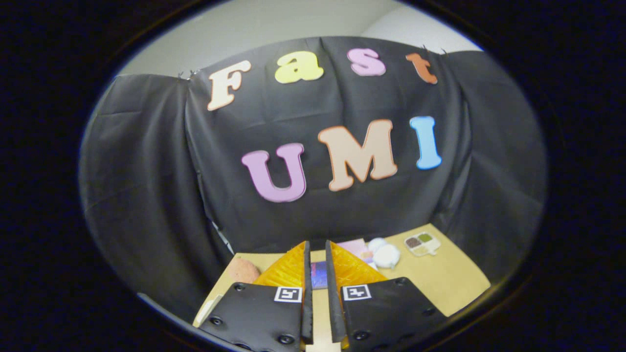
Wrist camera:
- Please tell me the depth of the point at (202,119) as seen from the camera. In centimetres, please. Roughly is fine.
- 67 cm.
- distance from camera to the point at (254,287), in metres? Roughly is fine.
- 0.06 m.
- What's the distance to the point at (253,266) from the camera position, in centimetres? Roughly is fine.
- 60 cm.
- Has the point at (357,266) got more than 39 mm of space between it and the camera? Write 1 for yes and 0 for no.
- 1
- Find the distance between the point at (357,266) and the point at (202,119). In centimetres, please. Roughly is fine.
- 101 cm.
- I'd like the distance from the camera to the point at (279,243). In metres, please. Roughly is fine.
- 0.87 m.
